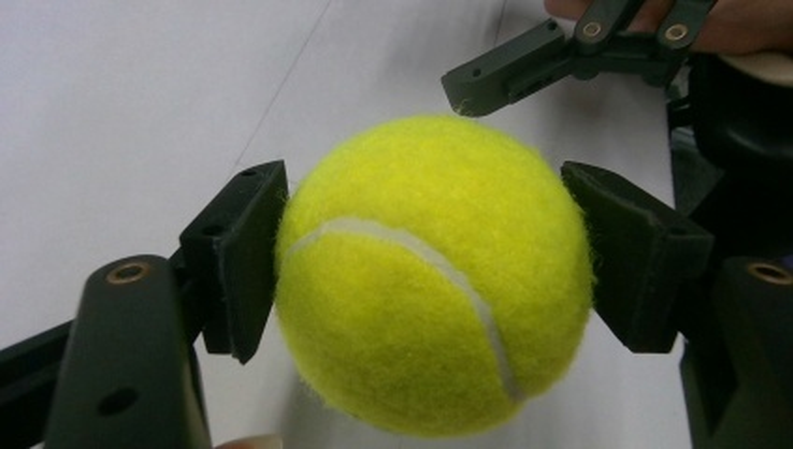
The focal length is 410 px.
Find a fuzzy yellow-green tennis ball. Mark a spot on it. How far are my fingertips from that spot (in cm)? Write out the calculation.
Where the fingertips would meet: at (414, 207), depth ≈ 10.8 cm
Fuzzy yellow-green tennis ball: at (432, 294), depth ≈ 7.0 cm
Forward = object depth − fingertip depth = 7.0 − 10.8 = -3.8 cm
Right of the fingertips ≈ 0.2 cm
Down from the fingertips ≈ 1.7 cm
Straight-line distance = √(forward² + right² + down²) = √((-3.8)² + 0.2² + 1.7²) = 4.2 cm
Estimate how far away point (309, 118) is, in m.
0.182
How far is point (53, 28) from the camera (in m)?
0.174
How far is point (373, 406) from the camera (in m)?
0.078
